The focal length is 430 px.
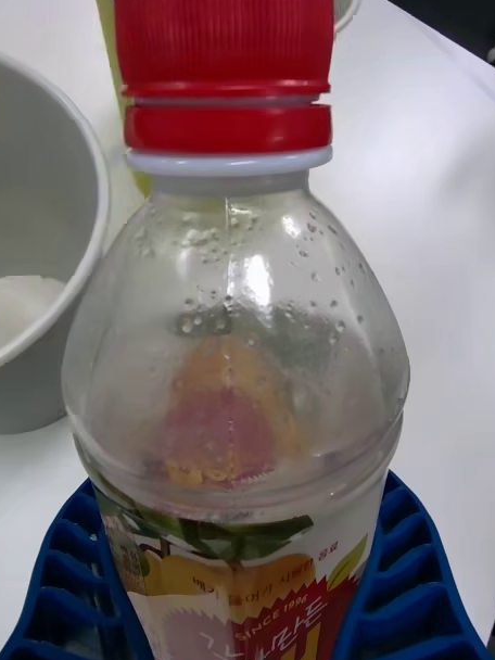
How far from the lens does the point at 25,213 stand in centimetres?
33.3

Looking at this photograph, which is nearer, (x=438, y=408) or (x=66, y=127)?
(x=66, y=127)

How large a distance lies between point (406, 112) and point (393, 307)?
1.047ft

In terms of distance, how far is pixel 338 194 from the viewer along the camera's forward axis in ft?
1.737

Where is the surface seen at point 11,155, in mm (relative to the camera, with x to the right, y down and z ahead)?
(-159, -117, 285)

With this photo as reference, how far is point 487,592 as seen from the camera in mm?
395

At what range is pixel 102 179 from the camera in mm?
212

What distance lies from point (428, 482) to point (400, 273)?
0.770 feet

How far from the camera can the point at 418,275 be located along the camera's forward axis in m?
0.509

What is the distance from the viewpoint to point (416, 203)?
0.550 metres

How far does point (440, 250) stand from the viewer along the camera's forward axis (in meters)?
0.529

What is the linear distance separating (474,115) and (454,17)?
199.8 centimetres

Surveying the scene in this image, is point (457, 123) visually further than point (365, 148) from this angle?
Yes

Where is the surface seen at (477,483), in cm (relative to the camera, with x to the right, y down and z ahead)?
(23.3, 15.6, 43.0)

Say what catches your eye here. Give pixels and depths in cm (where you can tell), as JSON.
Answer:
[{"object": "gray bin", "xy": [37, 253], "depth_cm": 37.4}, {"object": "plastic bottle", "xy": [232, 393]}]

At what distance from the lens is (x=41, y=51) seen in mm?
516

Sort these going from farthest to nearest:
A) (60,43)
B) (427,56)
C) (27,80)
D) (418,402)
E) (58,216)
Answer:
(427,56) > (60,43) > (418,402) > (58,216) > (27,80)

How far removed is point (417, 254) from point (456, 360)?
13.7 cm
